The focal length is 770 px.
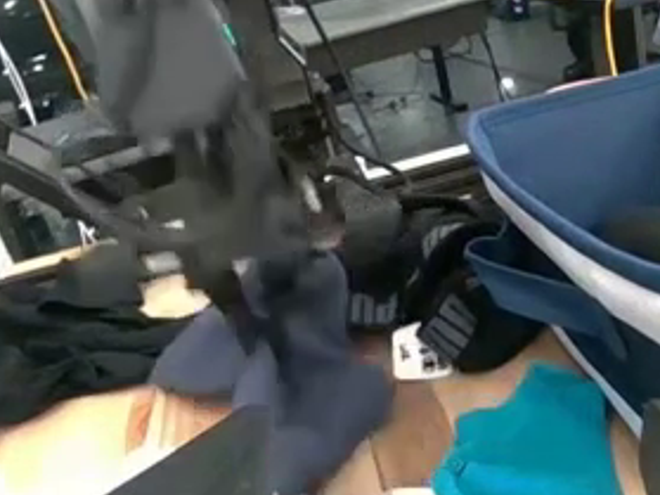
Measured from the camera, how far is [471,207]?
1.801 ft

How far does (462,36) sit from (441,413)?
0.90 meters

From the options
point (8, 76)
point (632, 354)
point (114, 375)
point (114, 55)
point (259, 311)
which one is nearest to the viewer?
point (632, 354)

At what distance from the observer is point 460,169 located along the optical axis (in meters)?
0.79

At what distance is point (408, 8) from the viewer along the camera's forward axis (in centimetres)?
115.2

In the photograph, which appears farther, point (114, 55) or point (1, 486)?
point (1, 486)

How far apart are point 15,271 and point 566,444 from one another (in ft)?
2.18

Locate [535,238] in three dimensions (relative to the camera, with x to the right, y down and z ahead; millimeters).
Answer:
(89, -4, 326)

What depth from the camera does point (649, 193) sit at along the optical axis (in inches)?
18.23

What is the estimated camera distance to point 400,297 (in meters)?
0.50

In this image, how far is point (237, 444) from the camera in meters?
0.09

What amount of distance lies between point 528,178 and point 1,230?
2.58 m

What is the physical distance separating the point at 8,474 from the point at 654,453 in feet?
1.51

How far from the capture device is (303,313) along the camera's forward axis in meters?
0.45

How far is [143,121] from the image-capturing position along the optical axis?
345mm

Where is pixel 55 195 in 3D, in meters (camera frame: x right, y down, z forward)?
(-0.245, -0.045, 0.719)

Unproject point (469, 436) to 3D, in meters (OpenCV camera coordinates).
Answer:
(0.069, 0.093, 0.365)

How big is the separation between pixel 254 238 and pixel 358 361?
127mm

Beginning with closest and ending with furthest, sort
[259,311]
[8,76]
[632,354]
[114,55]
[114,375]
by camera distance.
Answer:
[632,354]
[114,55]
[259,311]
[114,375]
[8,76]

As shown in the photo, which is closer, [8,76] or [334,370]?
[334,370]

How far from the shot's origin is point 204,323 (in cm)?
51.1

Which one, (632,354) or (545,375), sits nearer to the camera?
(632,354)

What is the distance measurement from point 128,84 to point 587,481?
262 millimetres
